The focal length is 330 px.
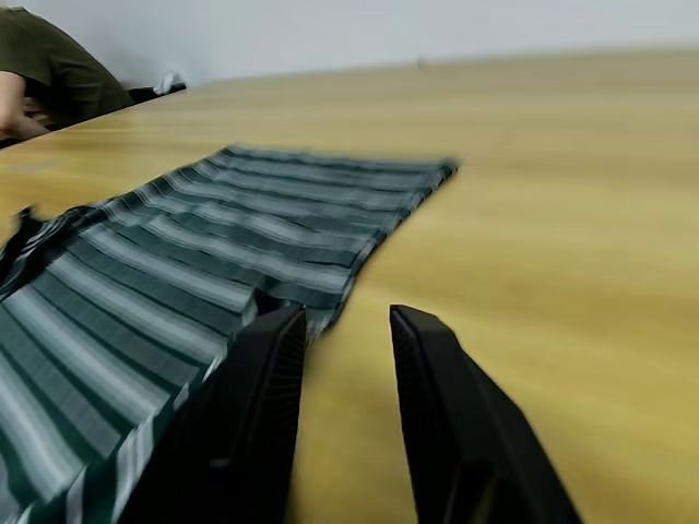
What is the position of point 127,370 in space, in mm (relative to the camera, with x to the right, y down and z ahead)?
(-114, 46, 169)

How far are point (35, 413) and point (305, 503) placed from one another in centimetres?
14.4

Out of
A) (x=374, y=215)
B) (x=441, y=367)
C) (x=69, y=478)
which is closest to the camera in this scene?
(x=441, y=367)

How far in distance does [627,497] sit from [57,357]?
26.3cm

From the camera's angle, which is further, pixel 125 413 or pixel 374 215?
pixel 374 215

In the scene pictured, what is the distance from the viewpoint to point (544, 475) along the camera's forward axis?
52 millimetres

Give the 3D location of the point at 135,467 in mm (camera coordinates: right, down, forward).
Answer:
(-86, 75, 133)

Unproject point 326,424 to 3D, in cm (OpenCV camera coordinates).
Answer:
(-1.0, 5.8, 13.4)

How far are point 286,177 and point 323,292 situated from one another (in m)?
0.178

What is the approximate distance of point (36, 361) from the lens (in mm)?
184

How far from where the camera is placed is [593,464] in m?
0.108

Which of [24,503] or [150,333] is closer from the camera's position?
[24,503]

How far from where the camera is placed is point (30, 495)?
129 millimetres

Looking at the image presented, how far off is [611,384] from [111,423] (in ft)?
0.686

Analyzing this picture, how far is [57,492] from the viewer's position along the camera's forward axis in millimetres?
128

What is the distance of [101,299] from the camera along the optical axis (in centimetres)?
21.8

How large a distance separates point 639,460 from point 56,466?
0.724ft

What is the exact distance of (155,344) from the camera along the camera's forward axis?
0.180 m

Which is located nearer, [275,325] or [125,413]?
[275,325]

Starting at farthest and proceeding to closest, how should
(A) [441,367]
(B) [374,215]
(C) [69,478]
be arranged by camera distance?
(B) [374,215] → (C) [69,478] → (A) [441,367]

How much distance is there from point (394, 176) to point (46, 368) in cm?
26.7

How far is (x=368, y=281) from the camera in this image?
19.0 centimetres

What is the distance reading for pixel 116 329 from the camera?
19.4 centimetres
